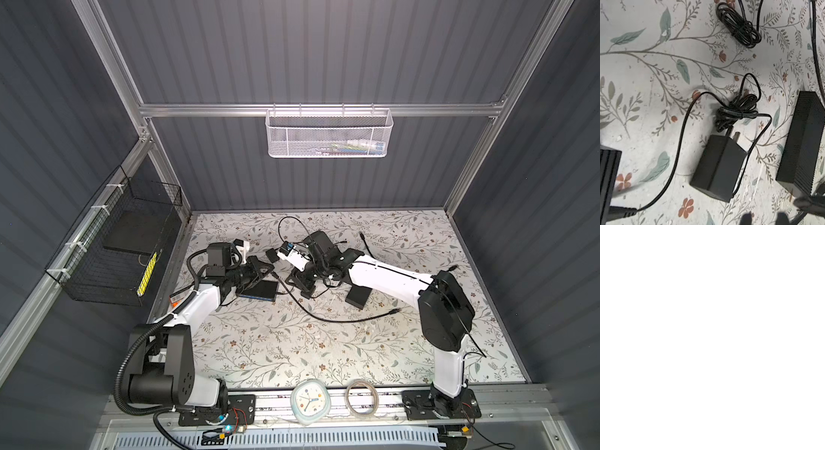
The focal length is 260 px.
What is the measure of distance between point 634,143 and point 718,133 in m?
0.091

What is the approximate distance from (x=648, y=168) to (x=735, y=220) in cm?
13.2

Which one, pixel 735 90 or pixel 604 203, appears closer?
pixel 604 203

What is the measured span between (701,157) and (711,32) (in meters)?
0.115

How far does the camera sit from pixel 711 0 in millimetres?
266

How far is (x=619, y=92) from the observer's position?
0.680 ft

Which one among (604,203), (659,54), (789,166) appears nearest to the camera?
(604,203)

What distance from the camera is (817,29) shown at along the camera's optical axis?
0.458 m

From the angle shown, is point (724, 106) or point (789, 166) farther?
point (789, 166)

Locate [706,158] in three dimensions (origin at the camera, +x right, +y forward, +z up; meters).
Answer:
(-0.003, 0.262, -0.039)

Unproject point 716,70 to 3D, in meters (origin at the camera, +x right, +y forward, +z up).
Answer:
(0.006, 0.278, 0.041)

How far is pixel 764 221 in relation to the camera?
35.3cm

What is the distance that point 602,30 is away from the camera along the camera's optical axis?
19.5 cm

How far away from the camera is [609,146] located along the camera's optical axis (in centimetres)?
20.5

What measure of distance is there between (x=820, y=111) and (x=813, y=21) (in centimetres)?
15.2

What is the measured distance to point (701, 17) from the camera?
0.844 feet

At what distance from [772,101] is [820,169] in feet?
0.679

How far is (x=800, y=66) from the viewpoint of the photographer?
0.415 meters

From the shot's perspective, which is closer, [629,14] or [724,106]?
[629,14]

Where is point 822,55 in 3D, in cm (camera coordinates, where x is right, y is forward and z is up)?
(21.8, 48.5, 10.5)

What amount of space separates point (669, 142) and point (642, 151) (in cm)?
2.4

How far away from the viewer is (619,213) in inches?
7.64

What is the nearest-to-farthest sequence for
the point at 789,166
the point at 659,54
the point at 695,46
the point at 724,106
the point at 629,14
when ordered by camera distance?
1. the point at 629,14
2. the point at 659,54
3. the point at 695,46
4. the point at 724,106
5. the point at 789,166
